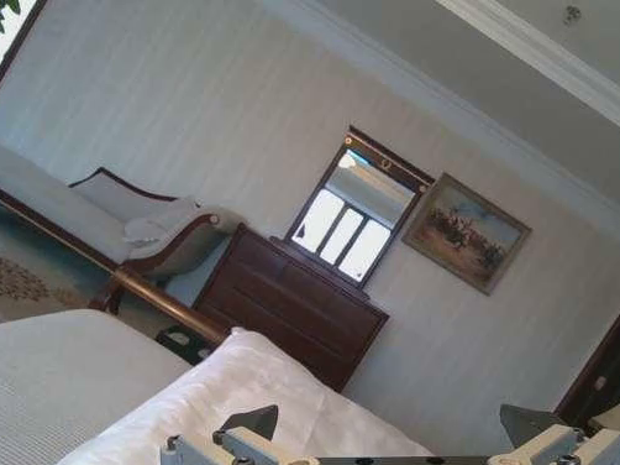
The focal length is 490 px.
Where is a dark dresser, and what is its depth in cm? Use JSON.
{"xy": [261, 290], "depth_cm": 318.0}
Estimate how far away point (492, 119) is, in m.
3.50
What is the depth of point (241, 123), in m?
3.52
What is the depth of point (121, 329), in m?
1.59
